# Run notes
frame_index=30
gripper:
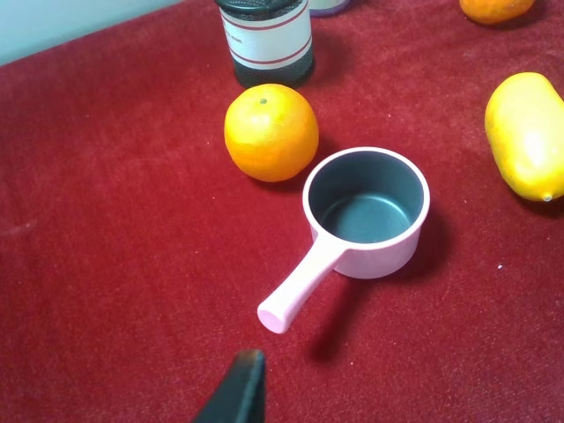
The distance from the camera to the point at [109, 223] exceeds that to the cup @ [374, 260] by 3.1 inches.
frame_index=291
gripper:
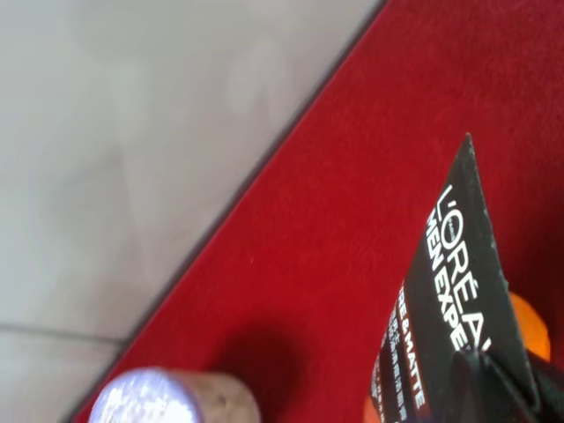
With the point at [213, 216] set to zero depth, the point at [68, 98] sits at -5.8 inches.
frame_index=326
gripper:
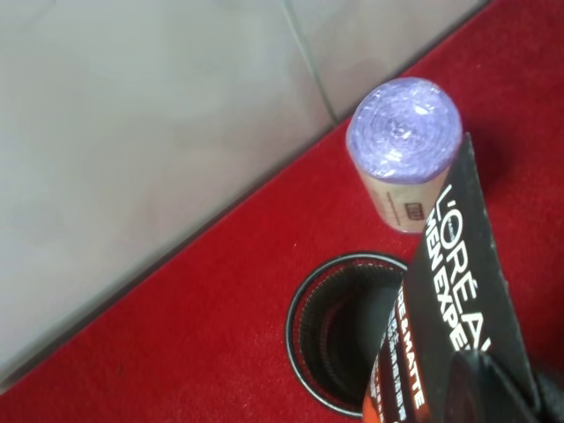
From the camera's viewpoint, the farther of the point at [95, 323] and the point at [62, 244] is the point at [95, 323].
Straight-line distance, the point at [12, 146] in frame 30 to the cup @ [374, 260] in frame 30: 13.7 inches.
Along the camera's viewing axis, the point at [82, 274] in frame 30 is 15.8 inches out.
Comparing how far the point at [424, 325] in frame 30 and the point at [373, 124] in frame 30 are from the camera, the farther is the point at [373, 124] in frame 30.
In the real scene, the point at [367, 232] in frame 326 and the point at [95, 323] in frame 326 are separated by 8.6 inches, point to point.
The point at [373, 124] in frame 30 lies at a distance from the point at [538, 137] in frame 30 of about 5.3 inches.
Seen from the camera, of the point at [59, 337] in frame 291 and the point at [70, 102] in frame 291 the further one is the point at [59, 337] in frame 291.
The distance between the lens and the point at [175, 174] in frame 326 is 13.9 inches.
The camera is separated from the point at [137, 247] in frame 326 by 15.4 inches.
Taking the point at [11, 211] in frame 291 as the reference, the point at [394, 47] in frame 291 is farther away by 6.5 inches.
